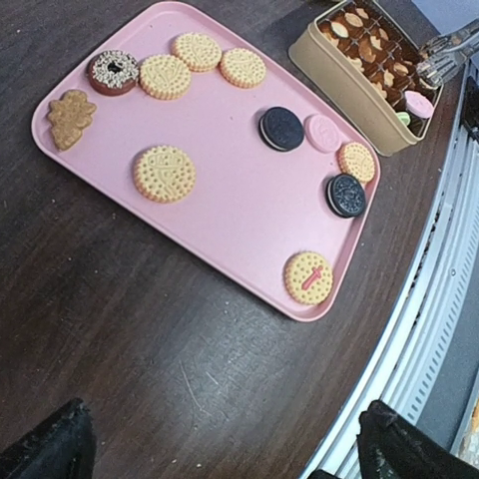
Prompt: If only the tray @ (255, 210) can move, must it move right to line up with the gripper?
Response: no

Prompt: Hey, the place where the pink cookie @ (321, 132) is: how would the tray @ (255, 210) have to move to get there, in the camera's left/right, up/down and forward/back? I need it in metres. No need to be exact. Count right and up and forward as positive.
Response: (0.07, 0.09, 0.04)

